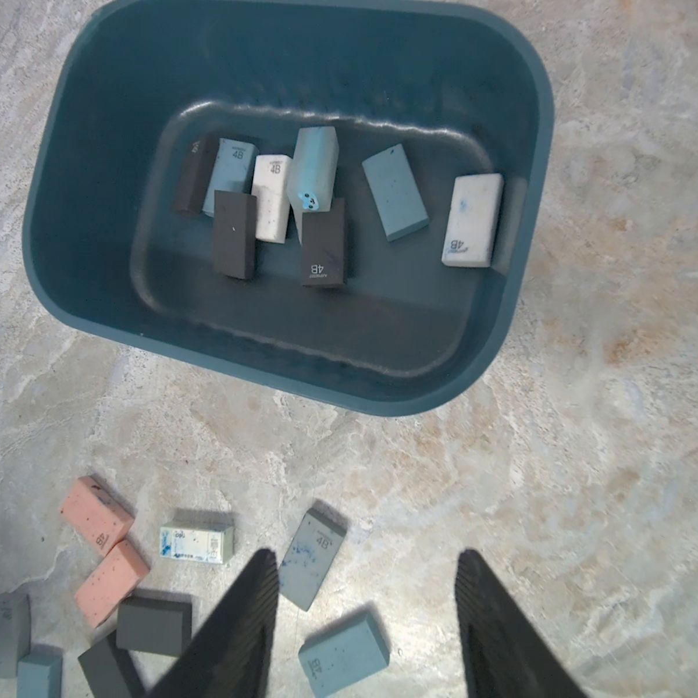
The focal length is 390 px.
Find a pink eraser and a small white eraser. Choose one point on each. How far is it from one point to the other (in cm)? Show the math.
Pink eraser: pixel (94, 515), depth ≈ 24.4 cm
Small white eraser: pixel (474, 209), depth ≈ 20.6 cm
Gap across the image ≈ 28.0 cm
Depth gap = 24.4 - 20.6 = 3.8 cm
Distance = sqrt(gap across the image^2 + depth gap^2) = sqrt(28.0^2 + 3.8^2) = 28.3 cm
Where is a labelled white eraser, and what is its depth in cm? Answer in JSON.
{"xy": [203, 544], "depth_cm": 22.6}
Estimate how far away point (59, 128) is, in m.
0.205
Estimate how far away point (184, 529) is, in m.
0.230
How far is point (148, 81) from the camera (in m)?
0.233
